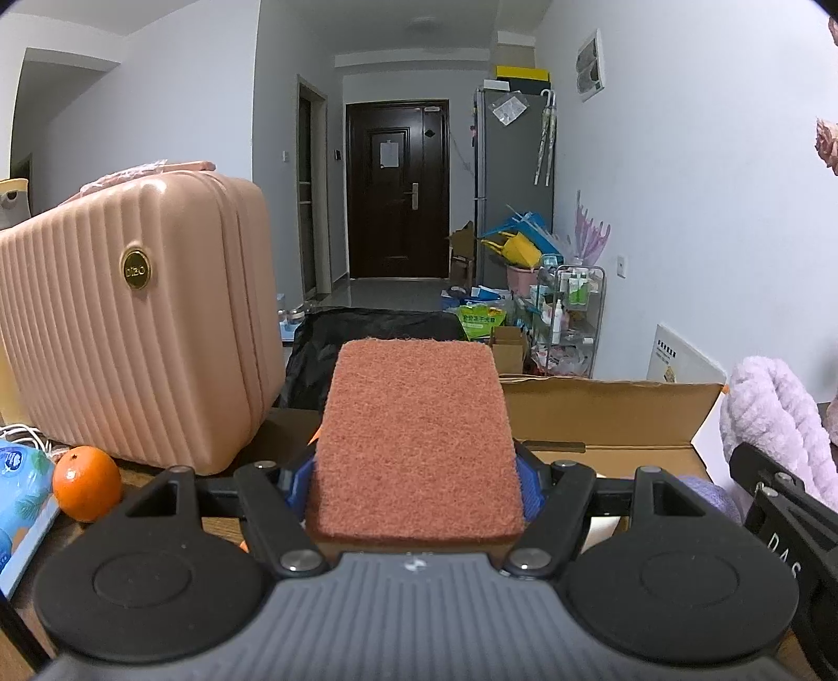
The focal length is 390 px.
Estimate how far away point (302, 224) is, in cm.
333.7
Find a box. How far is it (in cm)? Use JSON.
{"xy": [603, 414], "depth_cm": 30.6}
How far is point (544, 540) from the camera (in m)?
0.065
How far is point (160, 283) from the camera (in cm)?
20.5
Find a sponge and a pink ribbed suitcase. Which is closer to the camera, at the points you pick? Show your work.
Sponge: at (419, 435), depth ~ 12.6 cm
Pink ribbed suitcase: at (136, 320), depth ~ 21.5 cm
Comparison: 12.6 < 21.5
Closer to the camera: sponge
